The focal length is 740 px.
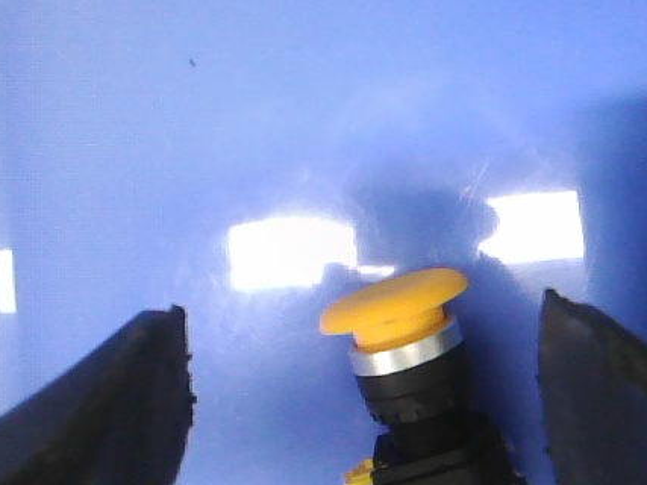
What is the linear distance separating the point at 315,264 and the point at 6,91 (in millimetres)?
104

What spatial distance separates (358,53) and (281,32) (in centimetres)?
2.3

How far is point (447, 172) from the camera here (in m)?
0.204

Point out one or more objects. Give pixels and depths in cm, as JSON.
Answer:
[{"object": "button", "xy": [421, 420], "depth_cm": 17.7}, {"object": "blue tray", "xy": [178, 82], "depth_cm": 21.3}]

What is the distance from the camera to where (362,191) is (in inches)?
8.20

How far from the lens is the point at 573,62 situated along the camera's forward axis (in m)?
0.195

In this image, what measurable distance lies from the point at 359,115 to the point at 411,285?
5.6cm

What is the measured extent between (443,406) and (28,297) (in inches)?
4.84

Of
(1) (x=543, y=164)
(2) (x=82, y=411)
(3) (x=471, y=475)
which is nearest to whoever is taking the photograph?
(2) (x=82, y=411)

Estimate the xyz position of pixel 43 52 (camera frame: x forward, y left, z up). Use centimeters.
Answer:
(21.9, 8.2, 5.6)

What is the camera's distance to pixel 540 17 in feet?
0.643

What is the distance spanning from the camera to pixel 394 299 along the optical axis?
173mm

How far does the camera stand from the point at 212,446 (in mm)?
217

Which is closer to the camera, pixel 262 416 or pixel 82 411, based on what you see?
pixel 82 411

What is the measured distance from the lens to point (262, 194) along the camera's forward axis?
0.212m

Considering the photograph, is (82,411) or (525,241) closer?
(82,411)

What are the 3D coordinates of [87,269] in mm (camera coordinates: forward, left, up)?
(220, 68, -7)

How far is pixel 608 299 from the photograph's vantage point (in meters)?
0.197
